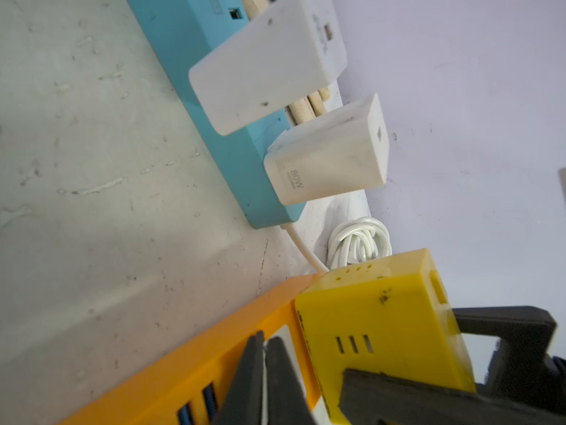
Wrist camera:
Operator: What translation of the gripper, in its own frame, lands the fingertips on the blue strip at (232, 156)?
Robot: Measured from the fingertips in the gripper frame, the blue strip at (232, 156) lies 1.9 cm left, 5.2 cm up and 7.6 cm forward.
